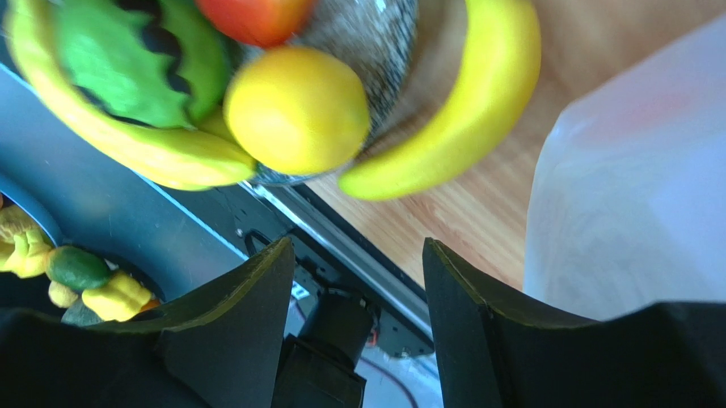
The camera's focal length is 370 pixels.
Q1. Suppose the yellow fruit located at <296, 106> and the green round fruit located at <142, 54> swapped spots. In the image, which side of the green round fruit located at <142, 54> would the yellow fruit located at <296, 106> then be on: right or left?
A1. left

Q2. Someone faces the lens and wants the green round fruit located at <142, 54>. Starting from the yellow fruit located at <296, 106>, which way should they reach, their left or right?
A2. right

